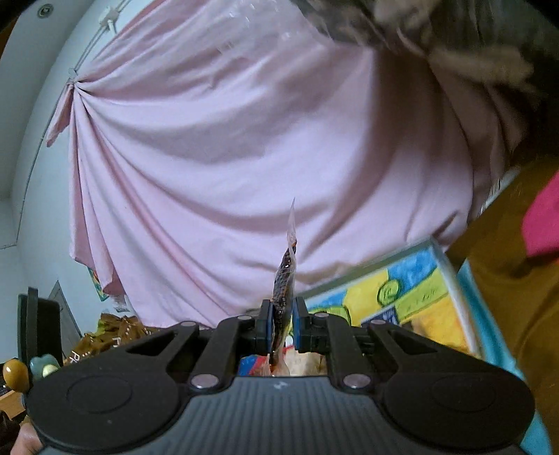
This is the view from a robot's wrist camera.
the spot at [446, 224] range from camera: 0.277 metres
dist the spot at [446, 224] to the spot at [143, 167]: 0.566 metres
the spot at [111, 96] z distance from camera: 0.505 metres
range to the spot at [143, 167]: 0.488 metres
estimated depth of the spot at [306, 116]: 0.376 metres
